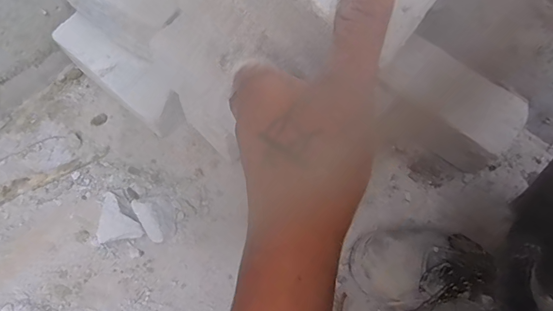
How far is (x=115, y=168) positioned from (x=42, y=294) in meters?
0.197

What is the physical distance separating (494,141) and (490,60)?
131mm

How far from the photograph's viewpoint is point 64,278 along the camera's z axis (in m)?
0.514

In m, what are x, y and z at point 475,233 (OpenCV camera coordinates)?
(0.301, 0.119, 0.573)

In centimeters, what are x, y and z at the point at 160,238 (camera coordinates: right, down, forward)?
(-16.2, 11.6, 52.0)

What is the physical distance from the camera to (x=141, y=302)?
0.507m

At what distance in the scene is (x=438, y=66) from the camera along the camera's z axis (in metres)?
0.526

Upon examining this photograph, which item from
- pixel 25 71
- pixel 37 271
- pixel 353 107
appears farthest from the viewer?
pixel 25 71

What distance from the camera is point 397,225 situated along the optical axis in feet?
1.853

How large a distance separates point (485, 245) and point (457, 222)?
50 mm

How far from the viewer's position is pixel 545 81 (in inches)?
21.20

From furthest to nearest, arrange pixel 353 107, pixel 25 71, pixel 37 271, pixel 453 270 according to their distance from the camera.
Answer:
pixel 25 71
pixel 37 271
pixel 453 270
pixel 353 107

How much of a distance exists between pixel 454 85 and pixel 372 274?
0.280 metres

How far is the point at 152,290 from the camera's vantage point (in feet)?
1.686

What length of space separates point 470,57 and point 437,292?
346 millimetres

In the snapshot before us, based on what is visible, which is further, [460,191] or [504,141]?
[460,191]

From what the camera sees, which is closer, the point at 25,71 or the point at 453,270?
the point at 453,270

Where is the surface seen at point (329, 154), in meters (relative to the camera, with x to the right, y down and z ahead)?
(0.020, 0.000, 0.145)

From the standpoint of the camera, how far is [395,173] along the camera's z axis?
0.595 m

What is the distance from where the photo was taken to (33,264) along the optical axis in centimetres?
51.8

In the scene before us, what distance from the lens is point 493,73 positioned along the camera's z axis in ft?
1.891

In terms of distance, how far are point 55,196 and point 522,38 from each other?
0.692 meters

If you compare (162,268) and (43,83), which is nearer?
(162,268)
